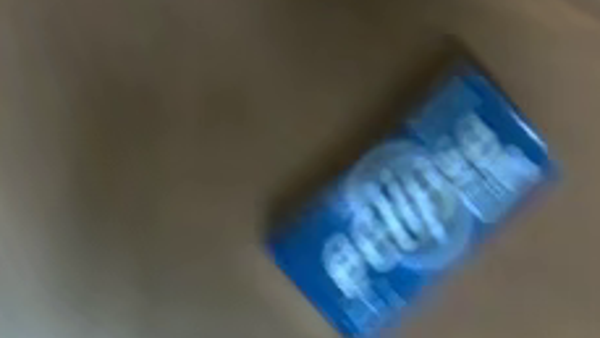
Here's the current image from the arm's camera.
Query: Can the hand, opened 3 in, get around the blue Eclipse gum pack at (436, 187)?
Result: yes
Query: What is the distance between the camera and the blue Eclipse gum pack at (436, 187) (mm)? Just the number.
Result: 235
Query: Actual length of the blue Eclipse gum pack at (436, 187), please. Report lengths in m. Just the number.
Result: 0.079
